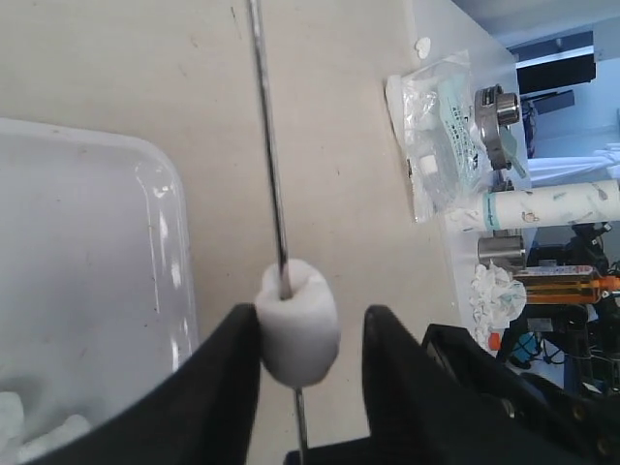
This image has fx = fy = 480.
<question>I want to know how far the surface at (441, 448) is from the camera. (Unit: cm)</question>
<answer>6.2cm.</answer>
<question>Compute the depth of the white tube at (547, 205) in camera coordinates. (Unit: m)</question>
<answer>0.763m.</answer>
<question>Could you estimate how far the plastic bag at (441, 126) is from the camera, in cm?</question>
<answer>68.3cm.</answer>
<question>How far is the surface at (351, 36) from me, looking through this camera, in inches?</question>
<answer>21.7in.</answer>
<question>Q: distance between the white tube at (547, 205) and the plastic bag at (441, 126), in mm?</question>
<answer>235mm.</answer>
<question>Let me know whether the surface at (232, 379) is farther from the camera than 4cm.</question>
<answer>Yes.</answer>
